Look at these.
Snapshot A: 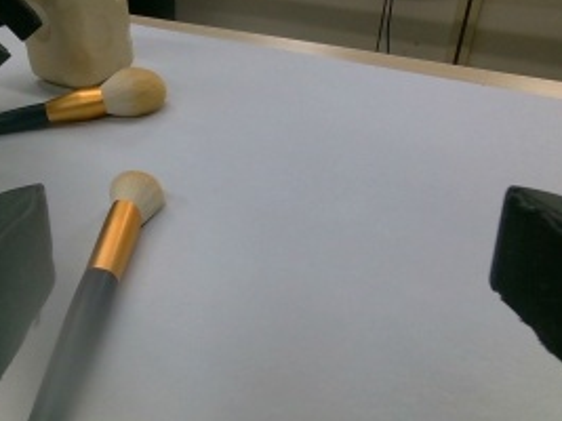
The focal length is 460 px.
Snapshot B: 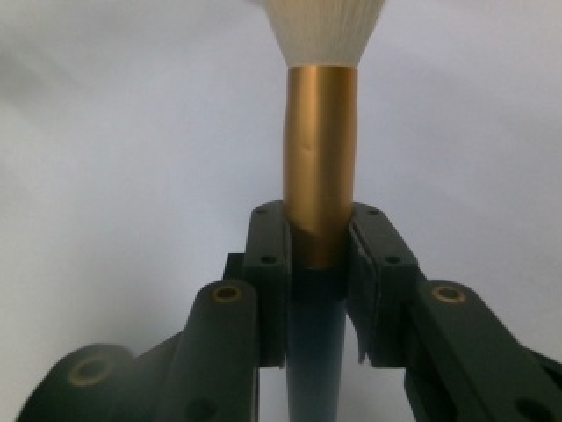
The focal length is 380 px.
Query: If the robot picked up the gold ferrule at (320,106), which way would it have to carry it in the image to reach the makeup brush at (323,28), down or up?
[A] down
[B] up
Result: [B] up
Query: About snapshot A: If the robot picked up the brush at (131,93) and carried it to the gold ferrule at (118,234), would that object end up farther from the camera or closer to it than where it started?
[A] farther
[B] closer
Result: [B] closer
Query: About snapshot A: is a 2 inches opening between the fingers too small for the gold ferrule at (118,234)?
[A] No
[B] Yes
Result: [A] No
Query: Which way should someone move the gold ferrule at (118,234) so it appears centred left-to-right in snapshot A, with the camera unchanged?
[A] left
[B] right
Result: [B] right
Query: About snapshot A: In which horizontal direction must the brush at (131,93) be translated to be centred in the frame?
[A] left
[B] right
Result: [B] right
